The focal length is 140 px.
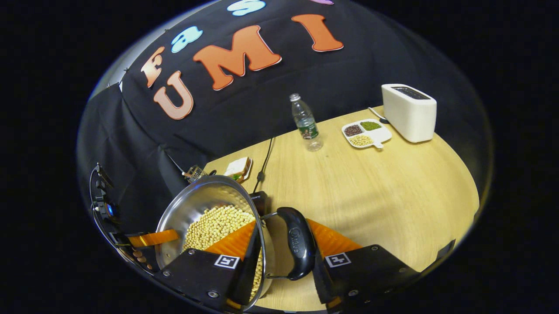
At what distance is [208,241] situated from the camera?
179 mm

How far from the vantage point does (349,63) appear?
439 mm

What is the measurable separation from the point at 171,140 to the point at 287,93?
82.9 centimetres

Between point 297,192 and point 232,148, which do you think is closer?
point 297,192

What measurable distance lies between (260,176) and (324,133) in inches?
12.27

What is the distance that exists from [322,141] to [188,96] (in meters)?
0.73

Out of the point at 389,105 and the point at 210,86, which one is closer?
the point at 389,105

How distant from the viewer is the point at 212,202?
0.24m

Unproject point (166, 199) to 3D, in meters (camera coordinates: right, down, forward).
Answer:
(-0.836, 0.322, 0.744)

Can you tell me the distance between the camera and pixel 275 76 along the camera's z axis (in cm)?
52.3

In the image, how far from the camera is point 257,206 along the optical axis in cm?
32.5

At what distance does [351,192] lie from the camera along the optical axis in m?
0.29

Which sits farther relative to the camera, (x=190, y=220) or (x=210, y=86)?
(x=210, y=86)

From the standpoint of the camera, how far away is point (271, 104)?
621 millimetres

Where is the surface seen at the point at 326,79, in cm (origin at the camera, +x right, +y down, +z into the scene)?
(21.3, -42.1, 51.8)

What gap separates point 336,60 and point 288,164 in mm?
577

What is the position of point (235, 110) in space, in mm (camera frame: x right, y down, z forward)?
(-227, -288, 641)

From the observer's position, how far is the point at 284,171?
0.46m

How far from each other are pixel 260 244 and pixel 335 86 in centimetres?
70.1

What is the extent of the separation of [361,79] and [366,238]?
715mm

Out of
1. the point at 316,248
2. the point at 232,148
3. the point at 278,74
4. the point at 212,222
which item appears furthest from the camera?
the point at 232,148

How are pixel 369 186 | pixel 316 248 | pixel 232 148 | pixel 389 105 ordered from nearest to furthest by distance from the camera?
pixel 316 248
pixel 369 186
pixel 389 105
pixel 232 148

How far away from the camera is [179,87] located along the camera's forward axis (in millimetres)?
519
